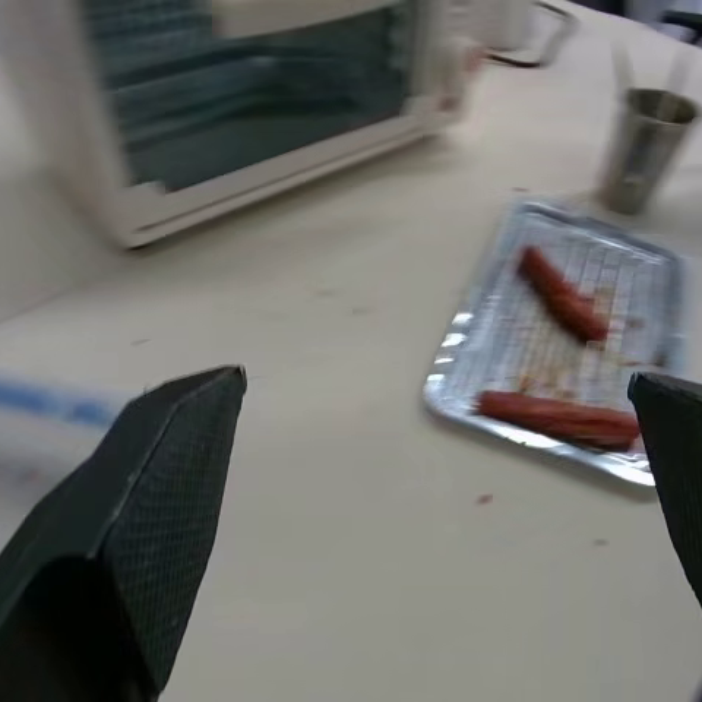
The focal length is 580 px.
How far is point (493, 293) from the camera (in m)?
0.386
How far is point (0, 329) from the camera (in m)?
0.343
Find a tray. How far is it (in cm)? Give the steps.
Position in the image: (502, 344)
Opposite edges: (465, 297), (675, 373)
Size in pixels = sqrt((675 - 465)**2 + (373 - 297)**2) = 223 px
Actual size ~ 13.7 cm
Depth = focal length * actual size / size in pixels = 580 * 13.7 / 223 = 35.6 cm
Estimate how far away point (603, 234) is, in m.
0.433
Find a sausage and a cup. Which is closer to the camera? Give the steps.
Sausage: pixel (612, 430), depth ~ 29.8 cm
Cup: pixel (657, 117), depth ~ 44.2 cm
Comparison: 29.8 < 44.2
Closer: sausage
